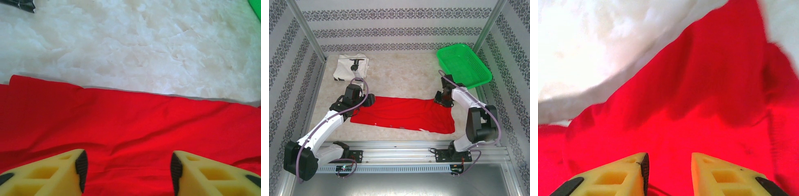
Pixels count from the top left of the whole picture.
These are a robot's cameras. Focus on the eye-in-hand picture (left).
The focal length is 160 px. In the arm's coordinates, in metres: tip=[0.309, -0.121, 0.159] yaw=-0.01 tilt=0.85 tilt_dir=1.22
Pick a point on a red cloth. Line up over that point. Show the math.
Red cloth: at (131, 122)
Going straight down, the gripper lands at: (92, 155)
Gap right in the image: about 0.056 m
Gap up in the image: about 0.049 m
Image right, in the arm's axes = (cos(yaw), sin(yaw)) = (cos(-0.01), sin(-0.01)) = (1.000, -0.010)
Image up, in the arm's axes = (-sin(yaw), cos(yaw)) = (0.010, 1.000)
Move = gap right * image right + gap up * image up = 0.056 * (1.000, -0.010) + 0.049 * (0.010, 1.000) = (0.056, 0.048) m
New position = tip + move = (0.309, -0.121) + (0.056, 0.048) = (0.365, -0.073) m
Distance to move = sqrt(0.056^2 + 0.048^2) = 0.074 m
Already lined up (within 0.02 m)? 0.074 >= 0.02, so no
